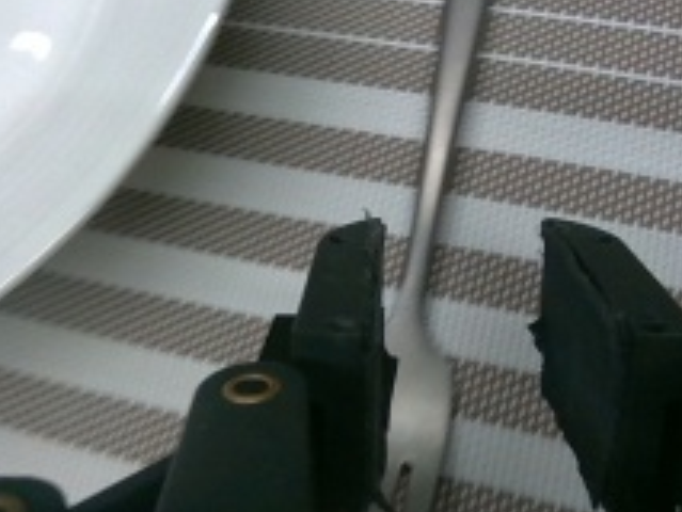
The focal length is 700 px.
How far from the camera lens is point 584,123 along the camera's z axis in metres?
0.146

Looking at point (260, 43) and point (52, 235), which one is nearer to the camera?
point (52, 235)

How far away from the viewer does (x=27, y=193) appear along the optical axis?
5.24 inches

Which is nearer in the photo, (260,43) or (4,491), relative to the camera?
(4,491)

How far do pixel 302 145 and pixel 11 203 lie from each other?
6.0cm

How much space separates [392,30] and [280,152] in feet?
0.129

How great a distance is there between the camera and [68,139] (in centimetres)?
13.6

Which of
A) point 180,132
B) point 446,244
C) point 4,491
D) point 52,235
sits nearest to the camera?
point 4,491

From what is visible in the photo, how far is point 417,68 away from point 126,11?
0.208ft

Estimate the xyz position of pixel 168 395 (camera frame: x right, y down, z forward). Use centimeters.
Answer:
(-3.5, 2.9, 14.9)

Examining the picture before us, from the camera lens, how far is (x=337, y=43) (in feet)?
0.539

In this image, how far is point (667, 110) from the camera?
14.3cm

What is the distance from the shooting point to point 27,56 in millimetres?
171

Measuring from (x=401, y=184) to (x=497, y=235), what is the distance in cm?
2.4

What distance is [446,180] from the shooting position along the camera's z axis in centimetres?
14.8

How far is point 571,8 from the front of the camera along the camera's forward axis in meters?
0.155

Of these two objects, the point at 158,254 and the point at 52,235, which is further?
the point at 158,254

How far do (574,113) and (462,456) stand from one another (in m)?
0.076

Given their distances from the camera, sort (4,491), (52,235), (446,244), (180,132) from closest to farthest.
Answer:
1. (4,491)
2. (52,235)
3. (446,244)
4. (180,132)

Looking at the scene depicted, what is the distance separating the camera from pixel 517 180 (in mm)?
146

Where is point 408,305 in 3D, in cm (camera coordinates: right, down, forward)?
(1.4, 1.0, 14.1)

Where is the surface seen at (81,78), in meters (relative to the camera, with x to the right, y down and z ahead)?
(-0.052, -0.036, 0.144)

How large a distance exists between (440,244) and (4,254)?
8.1cm
